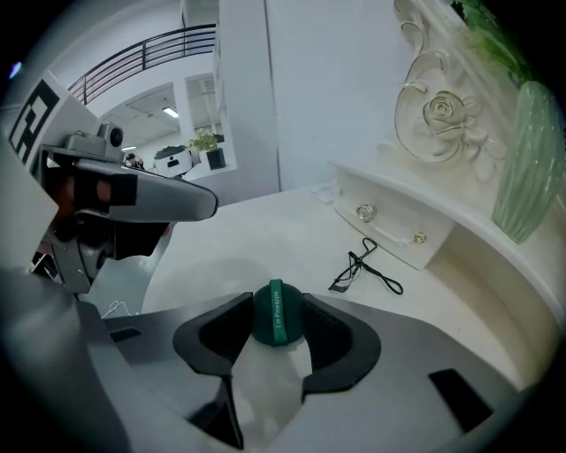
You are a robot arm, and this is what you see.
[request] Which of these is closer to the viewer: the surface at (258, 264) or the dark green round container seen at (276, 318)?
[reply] The dark green round container seen at (276, 318)
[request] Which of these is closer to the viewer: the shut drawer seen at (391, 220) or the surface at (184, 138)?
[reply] The shut drawer seen at (391, 220)
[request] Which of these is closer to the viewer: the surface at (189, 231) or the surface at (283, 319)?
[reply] The surface at (283, 319)
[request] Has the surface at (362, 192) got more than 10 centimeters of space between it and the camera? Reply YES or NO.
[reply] YES
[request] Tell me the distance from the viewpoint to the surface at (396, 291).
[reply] 10.3 centimeters
